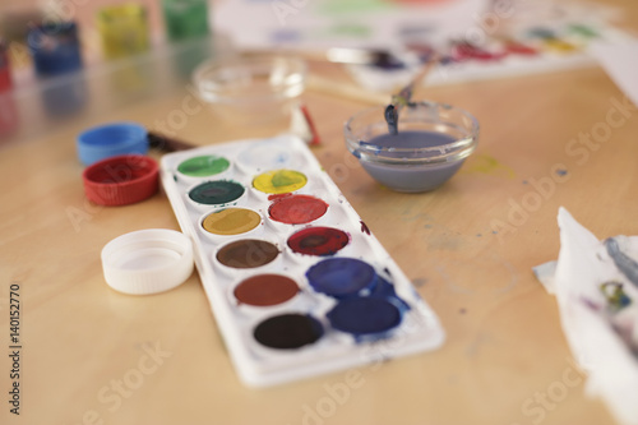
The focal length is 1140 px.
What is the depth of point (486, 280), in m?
0.535
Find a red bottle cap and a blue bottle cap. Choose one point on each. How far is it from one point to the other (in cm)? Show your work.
Red bottle cap: at (121, 180), depth ~ 62.2 cm
Blue bottle cap: at (111, 142), depth ~ 67.1 cm
Difference across the image ~ 2.8 cm
Depth difference = 67.1 - 62.2 = 4.9 cm
Distance = sqrt(difference across the image**2 + depth difference**2) = sqrt(2.8**2 + 4.9**2) = 5.6 cm
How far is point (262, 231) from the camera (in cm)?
55.6
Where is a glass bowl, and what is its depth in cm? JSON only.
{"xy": [412, 144], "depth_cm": 61.0}
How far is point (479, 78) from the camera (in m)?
0.757
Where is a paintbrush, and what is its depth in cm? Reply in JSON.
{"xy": [406, 96], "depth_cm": 64.5}
